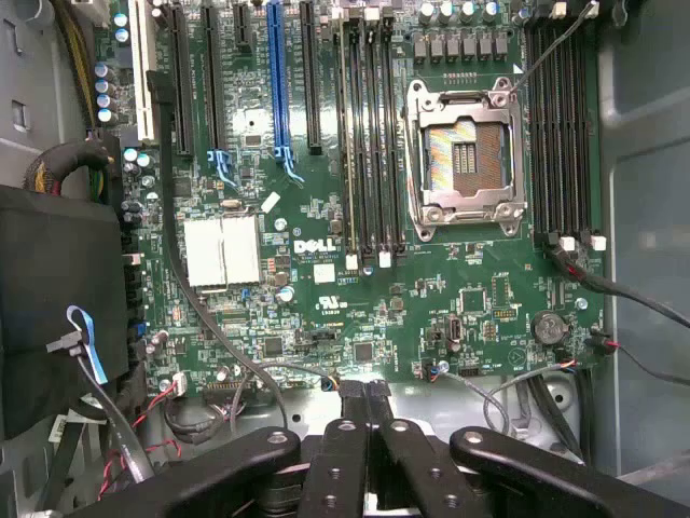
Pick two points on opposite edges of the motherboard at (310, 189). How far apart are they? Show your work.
Physical span ≈ 31.5 cm
Edge pixels: (123, 199), (599, 176)
Span in the image = √((599 - 123)² + (199 - 176)²) = 477 px
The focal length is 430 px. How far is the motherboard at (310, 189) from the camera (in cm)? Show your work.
Distance from the camera = focal length · physical span / span in the image = 430 · 31.5 / 477 = 28.4 cm
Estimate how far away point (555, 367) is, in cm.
28.6
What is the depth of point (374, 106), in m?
0.274
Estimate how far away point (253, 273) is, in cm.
27.6
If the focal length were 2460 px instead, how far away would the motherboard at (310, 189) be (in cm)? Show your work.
Distance from the camera = focal length · physical span / span in the image = 2460 · 31.5 / 477 = 162.5 cm
